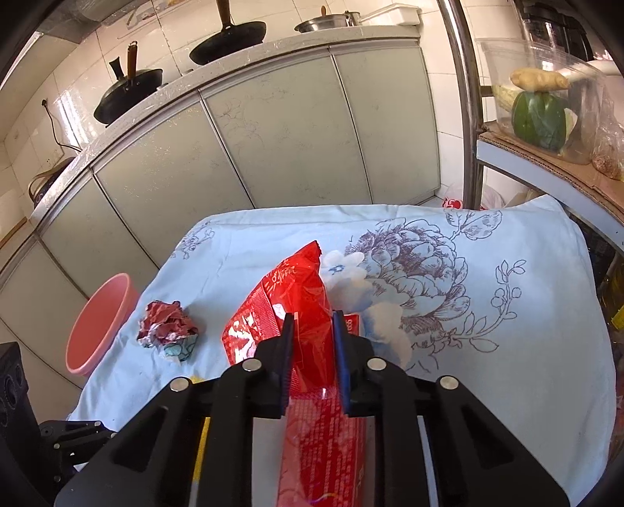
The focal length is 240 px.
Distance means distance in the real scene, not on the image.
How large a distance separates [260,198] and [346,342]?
0.684 metres

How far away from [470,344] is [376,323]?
0.234 ft

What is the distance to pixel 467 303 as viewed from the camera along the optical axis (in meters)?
0.150

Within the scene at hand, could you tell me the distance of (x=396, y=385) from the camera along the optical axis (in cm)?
6.6

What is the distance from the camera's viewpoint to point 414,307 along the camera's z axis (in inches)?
6.47

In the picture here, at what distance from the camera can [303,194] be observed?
0.762m

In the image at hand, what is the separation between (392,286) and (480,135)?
30.1cm

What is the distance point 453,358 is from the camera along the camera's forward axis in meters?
0.127

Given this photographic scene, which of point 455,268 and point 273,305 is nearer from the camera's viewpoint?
point 273,305

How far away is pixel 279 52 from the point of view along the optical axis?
18.48 inches

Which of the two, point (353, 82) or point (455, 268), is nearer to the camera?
point (455, 268)

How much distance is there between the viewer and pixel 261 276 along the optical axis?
238 mm

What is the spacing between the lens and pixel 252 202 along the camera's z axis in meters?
0.713

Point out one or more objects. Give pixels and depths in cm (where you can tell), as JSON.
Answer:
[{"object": "metal shelf rack", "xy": [471, 117], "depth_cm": 26.8}, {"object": "flowered tablecloth", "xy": [487, 312], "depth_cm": 13.7}, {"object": "crumpled paper ball", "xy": [168, 332], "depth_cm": 17.1}, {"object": "green squash", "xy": [538, 117]}, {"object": "pink basin", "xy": [101, 324]}, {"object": "shiny red wrapper", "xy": [293, 296], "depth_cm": 12.3}]

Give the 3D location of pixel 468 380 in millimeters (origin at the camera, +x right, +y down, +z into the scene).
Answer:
(97, 77, 112)

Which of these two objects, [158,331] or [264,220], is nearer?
[158,331]

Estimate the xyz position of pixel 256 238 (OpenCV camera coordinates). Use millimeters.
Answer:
(-67, -23, 281)

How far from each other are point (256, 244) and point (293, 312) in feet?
0.565
